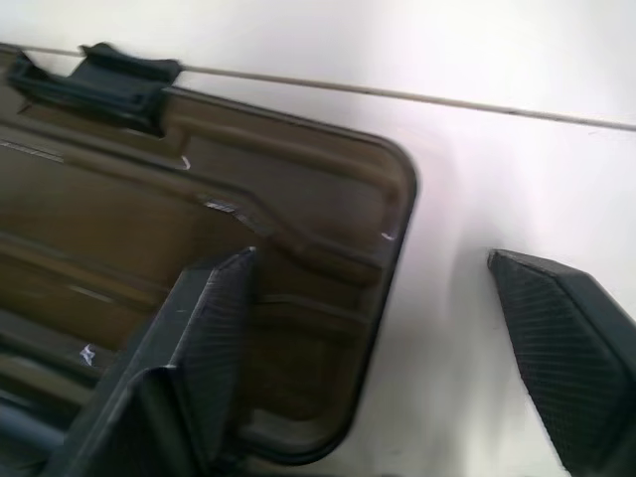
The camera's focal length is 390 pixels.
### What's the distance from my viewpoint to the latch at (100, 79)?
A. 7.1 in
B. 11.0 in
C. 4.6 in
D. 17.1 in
C

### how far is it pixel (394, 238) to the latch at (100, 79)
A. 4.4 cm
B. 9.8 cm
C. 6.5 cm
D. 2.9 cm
B

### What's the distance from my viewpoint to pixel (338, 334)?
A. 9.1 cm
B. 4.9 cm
A

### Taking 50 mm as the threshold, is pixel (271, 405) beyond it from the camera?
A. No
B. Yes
B

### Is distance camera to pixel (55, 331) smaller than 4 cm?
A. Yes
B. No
B

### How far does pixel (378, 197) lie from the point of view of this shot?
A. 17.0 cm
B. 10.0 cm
B

